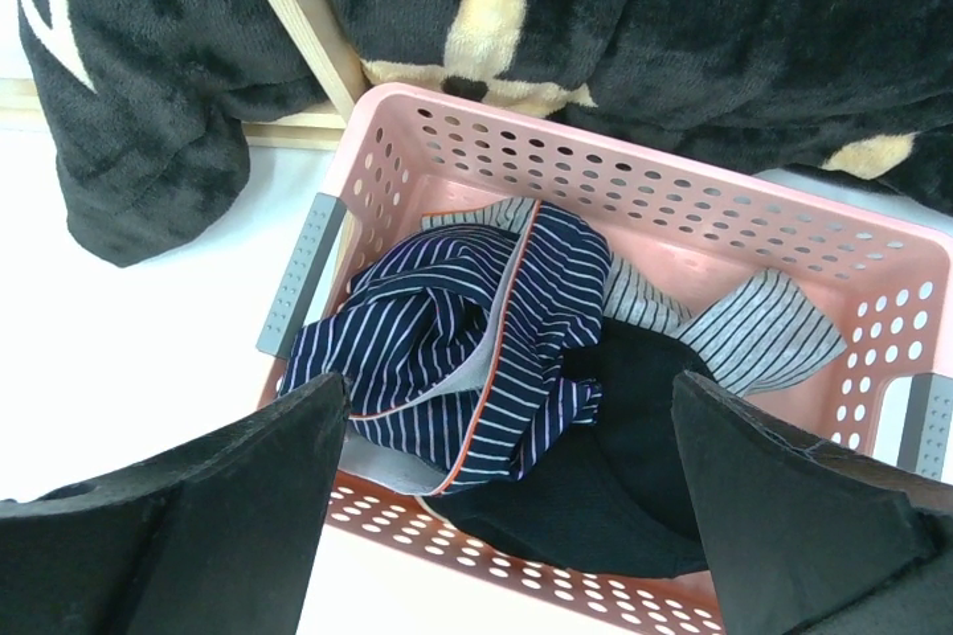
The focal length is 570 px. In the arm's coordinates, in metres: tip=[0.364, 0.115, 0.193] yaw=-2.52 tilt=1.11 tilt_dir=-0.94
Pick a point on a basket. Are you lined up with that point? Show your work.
Basket: at (440, 152)
Where the gripper would land if lowered straight down: (516, 407)
Error right in the image ≈ -0.044 m
Error up in the image ≈ 0.147 m
Image right, in the arm's axes = (cos(yaw), sin(yaw)) = (cos(-2.52), sin(-2.52)) = (-0.813, -0.582)
Image up, in the arm's axes = (-sin(yaw), cos(yaw)) = (0.582, -0.813)
Move = error right * image right + error up * image up = -0.044 * (-0.813, -0.582) + 0.147 * (0.582, -0.813) = (0.121, -0.094) m
New position = tip + move = (0.364, 0.115) + (0.121, -0.094) = (0.485, 0.021) m
Length of the move = sqrt(0.121^2 + (-0.094)^2) = 0.153 m
Lined up (within 0.02 m)? 0.153 >= 0.02, so no
